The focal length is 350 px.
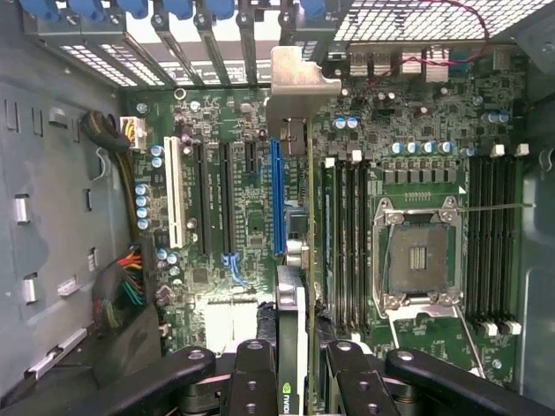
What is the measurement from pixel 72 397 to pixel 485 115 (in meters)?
0.338

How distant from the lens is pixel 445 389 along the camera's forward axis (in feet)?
0.282

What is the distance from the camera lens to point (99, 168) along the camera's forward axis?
0.777ft

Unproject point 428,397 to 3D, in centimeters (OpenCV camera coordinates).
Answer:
(4.1, 5.1, 9.2)

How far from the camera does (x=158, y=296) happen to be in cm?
27.6

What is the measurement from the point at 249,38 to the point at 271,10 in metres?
0.020

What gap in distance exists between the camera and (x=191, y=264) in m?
0.285

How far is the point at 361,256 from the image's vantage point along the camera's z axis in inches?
11.33

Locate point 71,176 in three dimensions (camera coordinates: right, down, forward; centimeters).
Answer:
(-12.2, -1.9, 20.3)

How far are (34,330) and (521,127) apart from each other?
0.364 metres

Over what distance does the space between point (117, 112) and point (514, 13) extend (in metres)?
0.273

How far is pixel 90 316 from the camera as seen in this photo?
0.215 metres

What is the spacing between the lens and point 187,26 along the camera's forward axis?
16.7 centimetres

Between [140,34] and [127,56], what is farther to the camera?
[127,56]

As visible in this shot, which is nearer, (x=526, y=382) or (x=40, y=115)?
(x=40, y=115)

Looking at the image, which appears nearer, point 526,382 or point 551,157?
point 551,157

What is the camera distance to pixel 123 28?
16.6cm

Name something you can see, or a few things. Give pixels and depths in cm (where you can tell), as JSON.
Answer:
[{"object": "gpu", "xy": [296, 289]}, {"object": "socket", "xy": [419, 256], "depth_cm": 29.1}, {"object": "board", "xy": [233, 217], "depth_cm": 28.1}]
